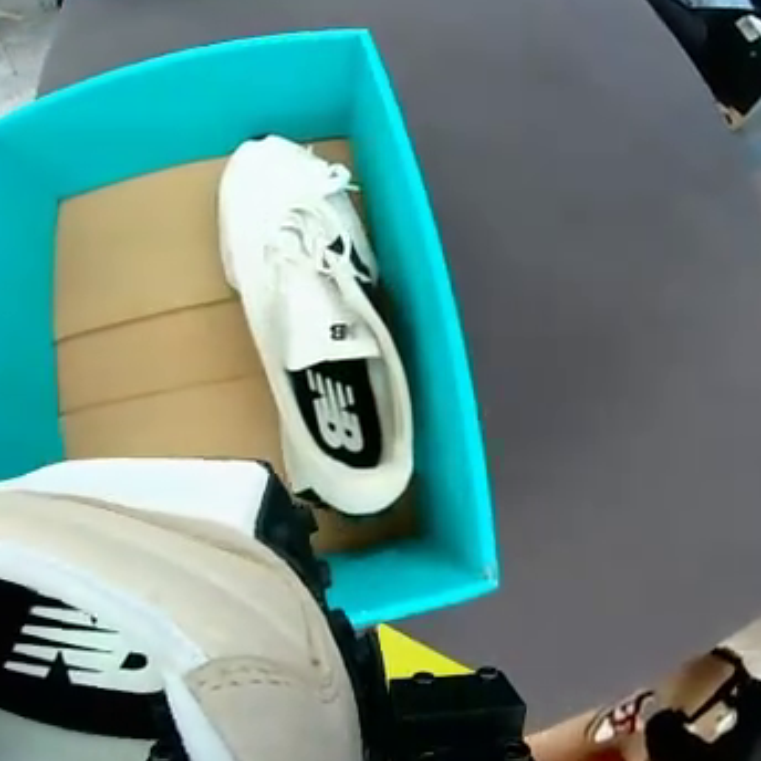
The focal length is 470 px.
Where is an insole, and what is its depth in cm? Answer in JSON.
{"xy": [332, 392], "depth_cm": 31.7}
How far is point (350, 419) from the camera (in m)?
0.319
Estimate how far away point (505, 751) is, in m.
0.065
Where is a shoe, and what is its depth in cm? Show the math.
Pixel: (297, 259)
Edges: (256, 344), (374, 308)
Size in the image = sqrt((374 - 256)**2 + (344 - 308)**2) = 123 px
Physical size ~ 7.3 cm
Distance = focal length * physical size / size in the image = 470 * 7.3 / 123 = 27.9 cm
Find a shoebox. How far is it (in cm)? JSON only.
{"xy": [102, 343], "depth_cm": 34.5}
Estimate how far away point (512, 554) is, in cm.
37.8
